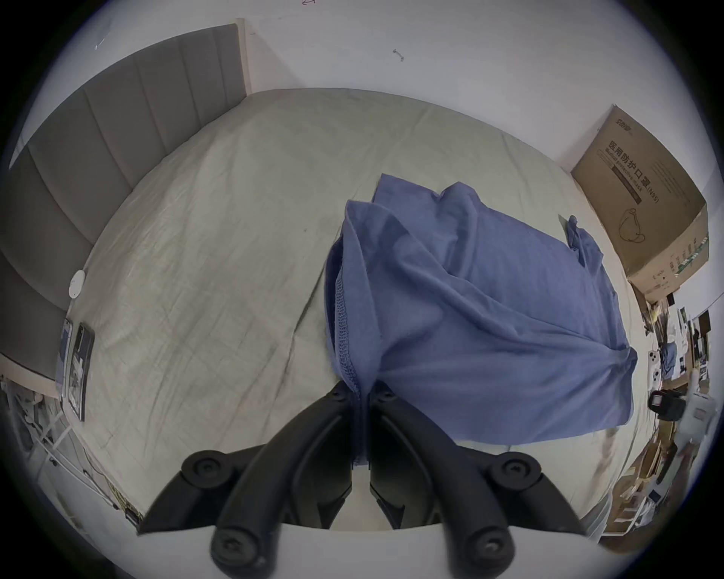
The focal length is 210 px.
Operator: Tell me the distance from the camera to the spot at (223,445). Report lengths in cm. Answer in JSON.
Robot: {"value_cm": 13.2}
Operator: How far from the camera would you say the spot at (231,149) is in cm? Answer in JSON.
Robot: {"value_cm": 31.4}
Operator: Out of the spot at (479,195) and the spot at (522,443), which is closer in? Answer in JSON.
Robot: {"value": "spot at (522,443)"}
